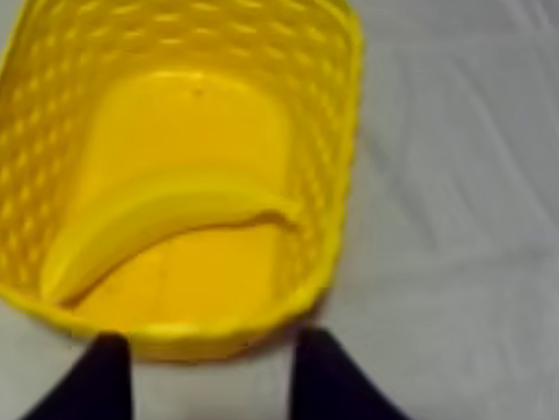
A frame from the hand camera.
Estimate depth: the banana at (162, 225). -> Roughly 40.5 cm.
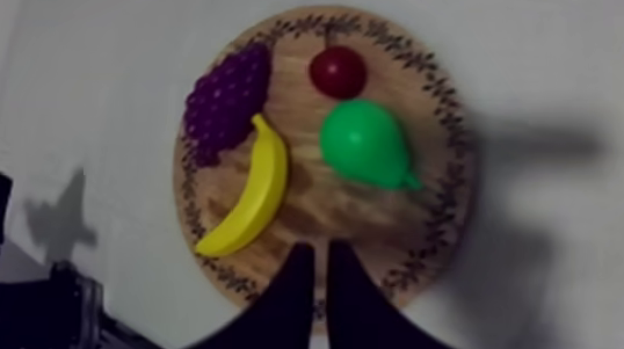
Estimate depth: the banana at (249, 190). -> Roughly 40.2 cm.
